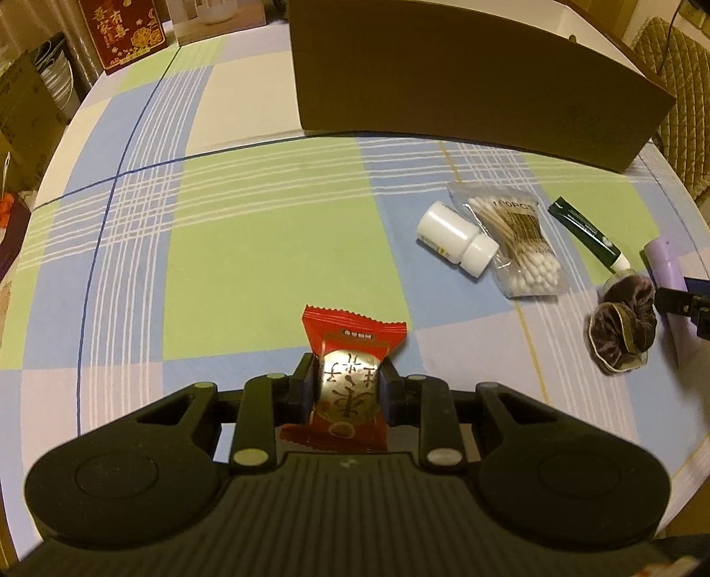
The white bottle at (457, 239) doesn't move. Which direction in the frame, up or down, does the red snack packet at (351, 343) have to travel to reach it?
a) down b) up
b
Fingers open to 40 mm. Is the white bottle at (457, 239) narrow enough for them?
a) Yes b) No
a
